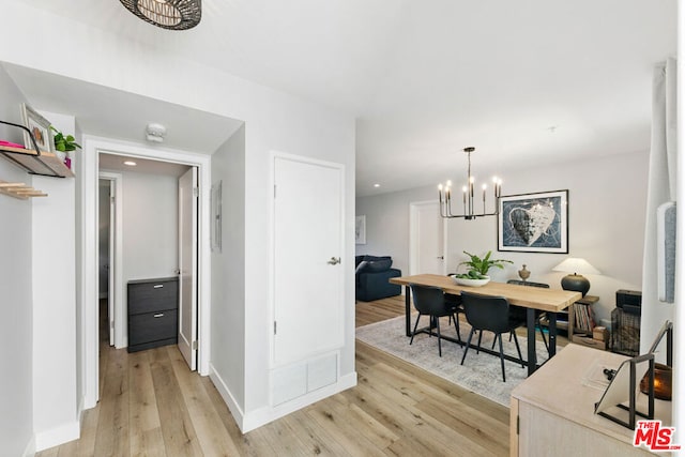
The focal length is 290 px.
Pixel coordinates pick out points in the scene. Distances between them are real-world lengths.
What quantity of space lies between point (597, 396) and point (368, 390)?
1.74m

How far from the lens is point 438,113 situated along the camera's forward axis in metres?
2.53

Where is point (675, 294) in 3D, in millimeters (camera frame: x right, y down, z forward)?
(646, 129, 564)

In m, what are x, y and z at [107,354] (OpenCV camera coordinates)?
(-2.50, 1.34, 3.10)

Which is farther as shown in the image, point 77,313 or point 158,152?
point 158,152

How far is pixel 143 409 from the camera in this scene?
217cm

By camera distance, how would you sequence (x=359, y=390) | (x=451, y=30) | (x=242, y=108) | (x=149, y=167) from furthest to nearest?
1. (x=149, y=167)
2. (x=359, y=390)
3. (x=242, y=108)
4. (x=451, y=30)

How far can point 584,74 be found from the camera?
75.0 inches

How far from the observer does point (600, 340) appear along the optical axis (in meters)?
3.55

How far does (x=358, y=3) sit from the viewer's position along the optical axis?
1328mm

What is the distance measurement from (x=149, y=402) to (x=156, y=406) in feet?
0.31

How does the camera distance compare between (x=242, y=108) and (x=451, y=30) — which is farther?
(x=242, y=108)

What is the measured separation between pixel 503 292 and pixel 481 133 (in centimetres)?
161

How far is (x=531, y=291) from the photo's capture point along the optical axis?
285cm

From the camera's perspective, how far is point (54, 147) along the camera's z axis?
1.61 m

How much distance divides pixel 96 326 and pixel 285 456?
1722mm

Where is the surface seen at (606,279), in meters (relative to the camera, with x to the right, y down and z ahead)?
(3.49, 0.68, 3.85)

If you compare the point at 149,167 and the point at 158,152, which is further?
the point at 149,167

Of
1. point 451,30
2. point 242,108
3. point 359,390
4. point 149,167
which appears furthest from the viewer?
point 149,167

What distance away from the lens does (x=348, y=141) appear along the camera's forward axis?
2.50 meters

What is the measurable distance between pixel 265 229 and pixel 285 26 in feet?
3.96

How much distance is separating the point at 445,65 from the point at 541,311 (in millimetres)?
2583

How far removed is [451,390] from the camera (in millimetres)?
2441
